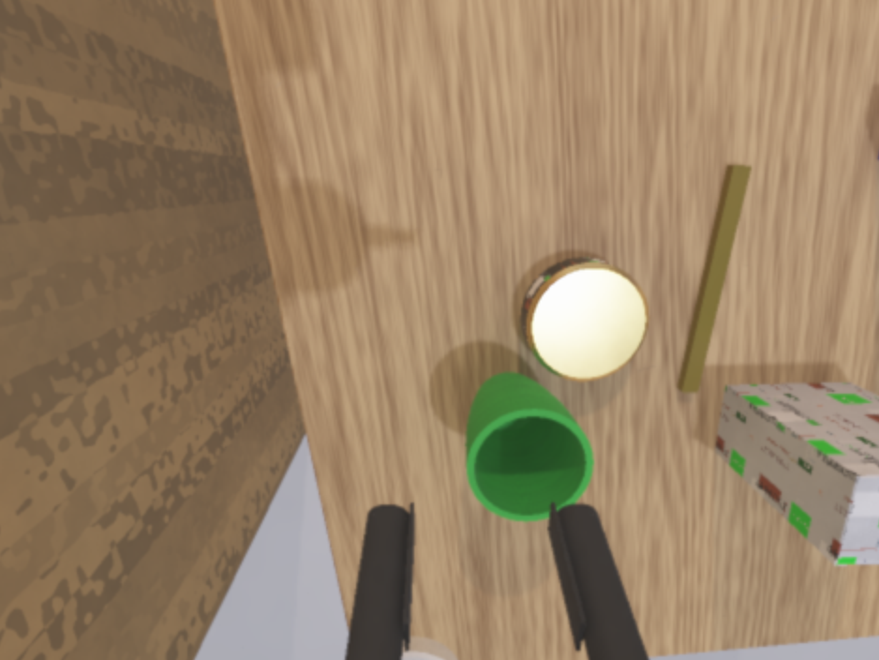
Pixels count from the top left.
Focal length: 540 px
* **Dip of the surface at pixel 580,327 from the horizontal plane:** 0°
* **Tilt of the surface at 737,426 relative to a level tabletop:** 90°
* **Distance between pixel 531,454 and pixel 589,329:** 102 mm
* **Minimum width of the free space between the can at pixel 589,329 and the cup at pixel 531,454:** 11 mm
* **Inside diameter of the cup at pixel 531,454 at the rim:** 69 mm
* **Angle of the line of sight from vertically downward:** 15°
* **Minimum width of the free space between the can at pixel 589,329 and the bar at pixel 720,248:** 45 mm
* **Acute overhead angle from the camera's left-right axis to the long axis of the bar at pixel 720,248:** 86°
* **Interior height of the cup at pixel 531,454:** 98 mm
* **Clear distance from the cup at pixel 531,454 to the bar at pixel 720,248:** 102 mm
